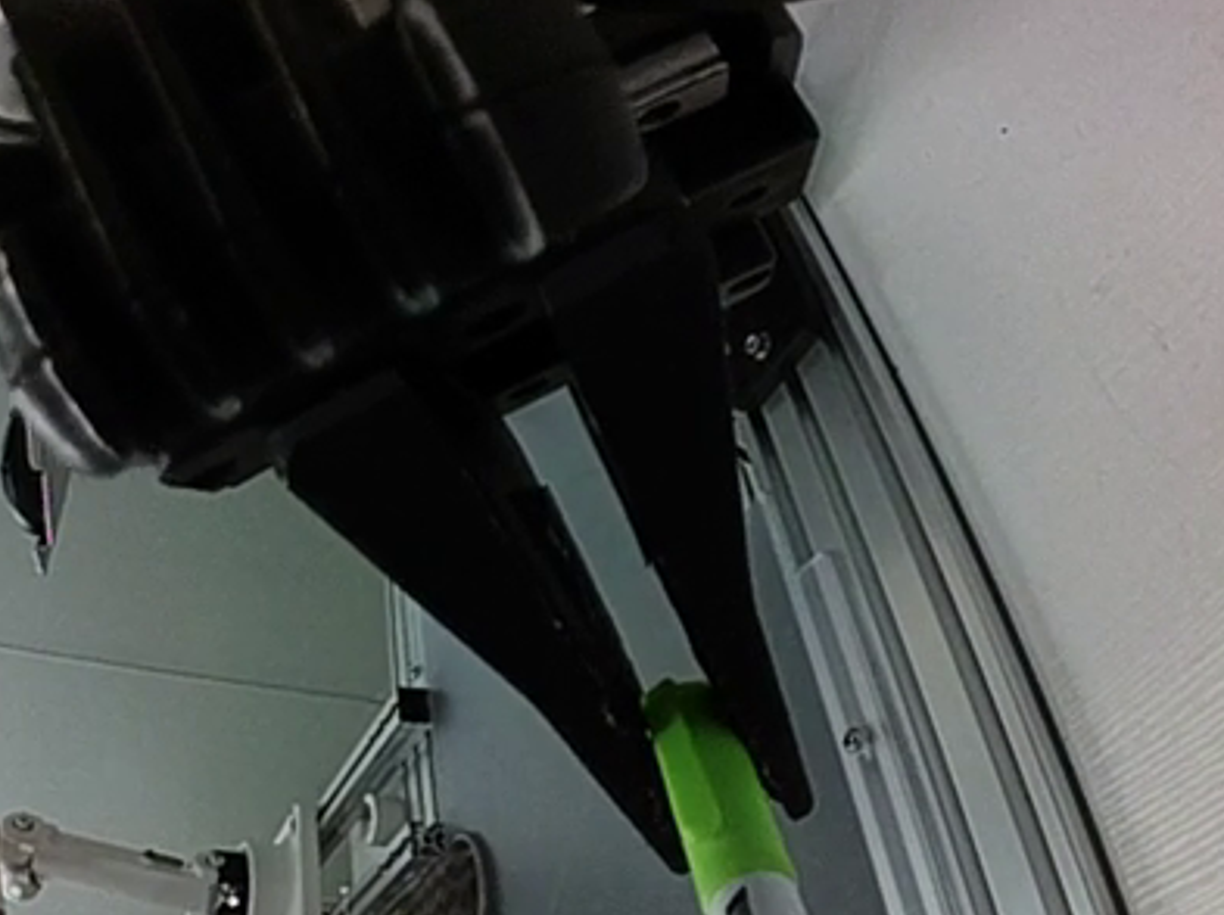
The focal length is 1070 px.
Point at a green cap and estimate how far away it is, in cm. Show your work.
Position in the image: (730, 835)
Endpoints: (670, 801), (756, 773)
Size in pixels = √((756 − 670)² + (801 − 773)²) = 90 px
Actual size ≈ 1.1 cm
Distance from the camera = focal length × actual size / size in pixels = 1070 × 1.1 / 90 = 13.1 cm
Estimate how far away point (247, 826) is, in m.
2.184
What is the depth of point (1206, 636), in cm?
30.1
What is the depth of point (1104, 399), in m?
0.351
